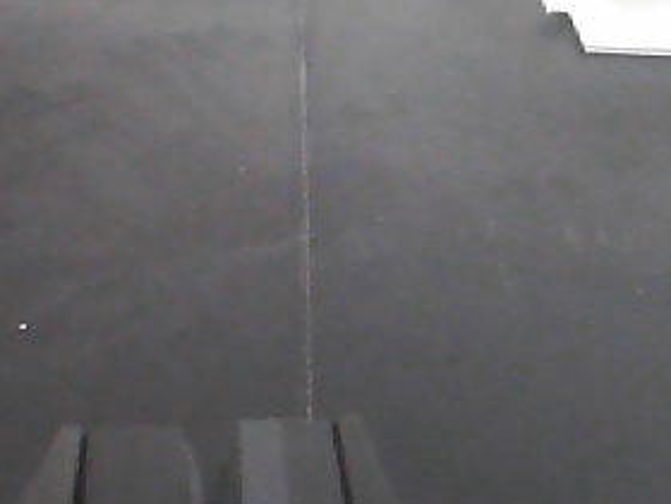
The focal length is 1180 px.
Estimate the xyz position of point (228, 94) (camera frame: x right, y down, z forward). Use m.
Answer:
(-0.047, -0.071, 0.527)

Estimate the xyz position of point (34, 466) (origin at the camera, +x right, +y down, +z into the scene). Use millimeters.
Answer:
(-84, 60, 325)

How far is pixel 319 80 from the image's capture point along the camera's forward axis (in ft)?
1.790

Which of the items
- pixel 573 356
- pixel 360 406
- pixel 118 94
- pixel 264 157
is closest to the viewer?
pixel 360 406

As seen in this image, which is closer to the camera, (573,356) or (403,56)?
(573,356)

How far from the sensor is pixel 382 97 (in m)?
0.535

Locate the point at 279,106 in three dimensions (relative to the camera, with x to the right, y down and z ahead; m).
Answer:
(-0.024, -0.064, 0.519)

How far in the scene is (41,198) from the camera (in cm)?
44.1

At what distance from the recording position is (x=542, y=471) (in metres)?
0.345

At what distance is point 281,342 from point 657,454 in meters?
0.116

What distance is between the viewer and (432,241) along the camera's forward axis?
1.438 ft

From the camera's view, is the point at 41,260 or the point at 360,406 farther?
the point at 41,260

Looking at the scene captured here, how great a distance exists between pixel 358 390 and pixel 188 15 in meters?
0.295

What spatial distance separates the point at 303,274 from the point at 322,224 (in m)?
0.034

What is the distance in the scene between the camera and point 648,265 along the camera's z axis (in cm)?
43.8

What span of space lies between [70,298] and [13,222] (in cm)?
5.3

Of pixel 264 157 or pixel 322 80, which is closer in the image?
pixel 264 157

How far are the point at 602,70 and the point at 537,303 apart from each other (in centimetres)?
20.0

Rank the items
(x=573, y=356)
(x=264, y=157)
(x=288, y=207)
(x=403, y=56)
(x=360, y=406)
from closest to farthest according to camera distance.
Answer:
(x=360, y=406), (x=573, y=356), (x=288, y=207), (x=264, y=157), (x=403, y=56)

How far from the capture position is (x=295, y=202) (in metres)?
0.453

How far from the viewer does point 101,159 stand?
46.8 cm

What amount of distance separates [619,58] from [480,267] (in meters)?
0.205

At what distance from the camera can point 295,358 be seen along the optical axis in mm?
375
